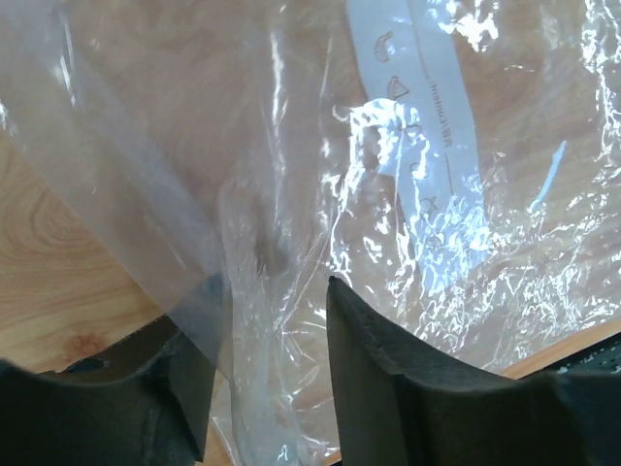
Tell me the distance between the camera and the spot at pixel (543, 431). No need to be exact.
3 cm
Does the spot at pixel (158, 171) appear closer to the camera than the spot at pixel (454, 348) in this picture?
yep
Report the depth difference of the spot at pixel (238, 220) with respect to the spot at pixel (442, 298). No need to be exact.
-4 cm
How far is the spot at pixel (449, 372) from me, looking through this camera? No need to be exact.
7 cm
